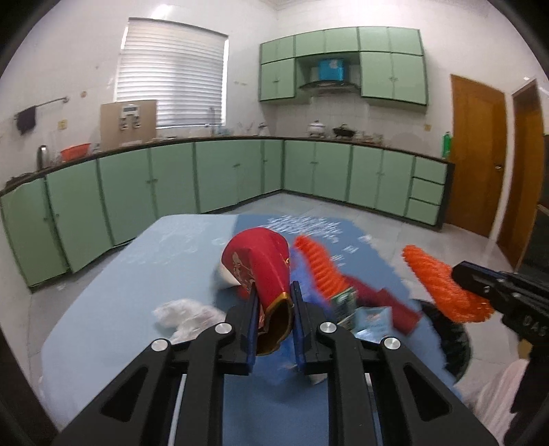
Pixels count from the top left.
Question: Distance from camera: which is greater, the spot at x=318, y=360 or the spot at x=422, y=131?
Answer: the spot at x=422, y=131

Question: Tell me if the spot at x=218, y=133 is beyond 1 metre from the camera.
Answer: yep

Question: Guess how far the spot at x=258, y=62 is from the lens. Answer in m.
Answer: about 2.38 metres

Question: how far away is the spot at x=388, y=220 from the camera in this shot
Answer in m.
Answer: about 2.00 metres

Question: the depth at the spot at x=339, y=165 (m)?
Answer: about 2.26 metres

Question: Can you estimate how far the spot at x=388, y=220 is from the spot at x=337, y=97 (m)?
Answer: about 1.83 metres

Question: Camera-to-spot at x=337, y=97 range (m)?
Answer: about 2.38 metres

